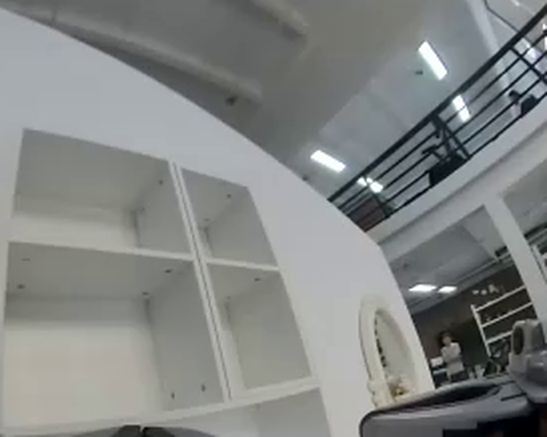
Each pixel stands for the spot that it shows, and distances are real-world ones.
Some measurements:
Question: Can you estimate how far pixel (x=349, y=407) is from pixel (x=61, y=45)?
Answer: About 219.3 cm

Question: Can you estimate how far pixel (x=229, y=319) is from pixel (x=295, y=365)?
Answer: About 27.2 cm

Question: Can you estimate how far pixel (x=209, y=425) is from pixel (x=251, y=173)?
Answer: About 124.7 cm

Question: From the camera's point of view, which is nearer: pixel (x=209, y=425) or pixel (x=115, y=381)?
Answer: Pixel (x=115, y=381)

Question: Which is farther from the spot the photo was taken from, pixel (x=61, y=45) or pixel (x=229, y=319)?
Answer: Pixel (x=61, y=45)

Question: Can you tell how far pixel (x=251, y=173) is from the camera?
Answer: About 165.2 cm

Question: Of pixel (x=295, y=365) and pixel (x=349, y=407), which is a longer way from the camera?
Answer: Pixel (x=349, y=407)

